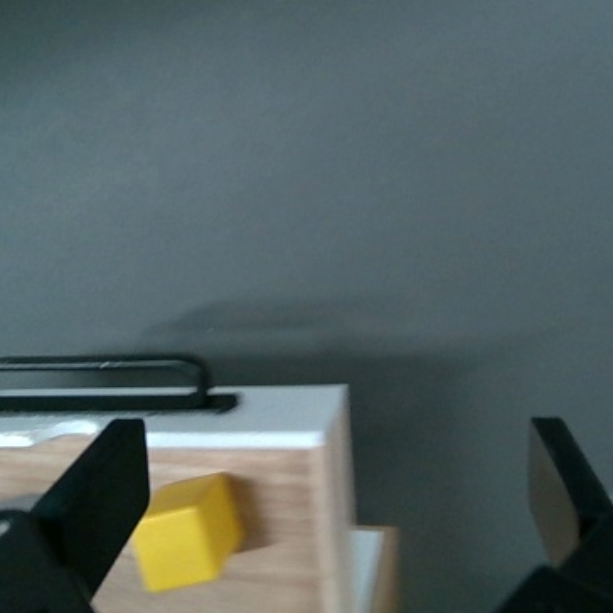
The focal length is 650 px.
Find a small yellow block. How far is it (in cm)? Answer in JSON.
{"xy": [186, 536], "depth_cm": 40.2}
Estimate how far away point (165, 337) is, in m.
0.555
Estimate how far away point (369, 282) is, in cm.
53.0
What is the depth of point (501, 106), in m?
0.499
